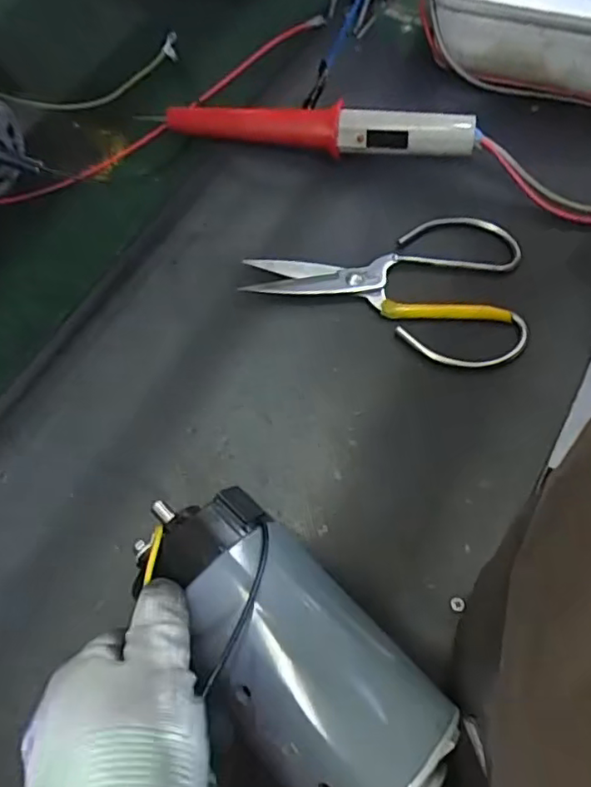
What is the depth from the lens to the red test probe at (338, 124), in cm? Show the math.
Edges: (169, 129), (476, 129)
Physical size across the line of sight ≈ 24.8 cm
Size in pixels = 476 - 169 = 307 px
Focal length ≈ 590 px
Depth = focal length · physical size / size in pixels = 590 · 24.8 / 307 = 47.7 cm
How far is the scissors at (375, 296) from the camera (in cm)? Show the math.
Edges: (242, 261), (521, 259)
Physical size across the line of sight ≈ 20.3 cm
Size in pixels = √((521 - 242)² + (261 - 259)²) = 279 px
Depth = focal length · physical size / size in pixels = 590 · 20.3 / 279 = 42.9 cm
